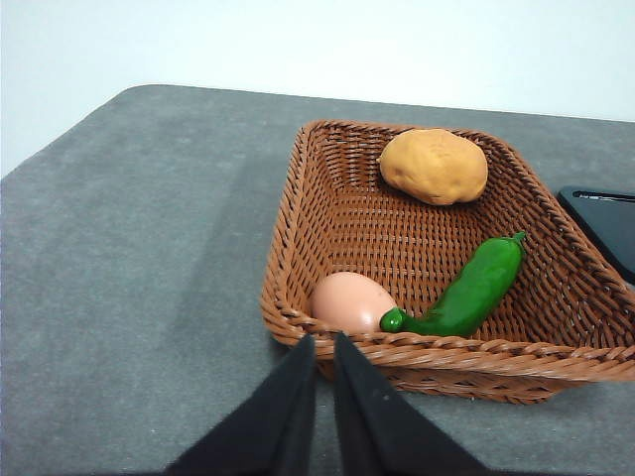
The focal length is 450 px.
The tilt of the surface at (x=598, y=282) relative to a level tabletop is 58 degrees.
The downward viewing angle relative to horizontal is 33 degrees.
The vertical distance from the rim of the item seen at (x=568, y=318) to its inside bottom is 5.3 centimeters.
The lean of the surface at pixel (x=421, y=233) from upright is 89 degrees.
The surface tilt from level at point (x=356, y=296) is 11 degrees.
